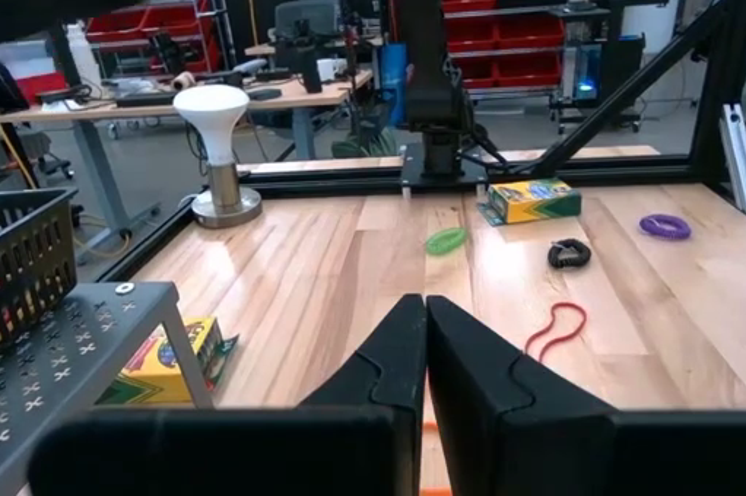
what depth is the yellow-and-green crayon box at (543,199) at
23.0 inches
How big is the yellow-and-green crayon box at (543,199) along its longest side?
4.4 inches
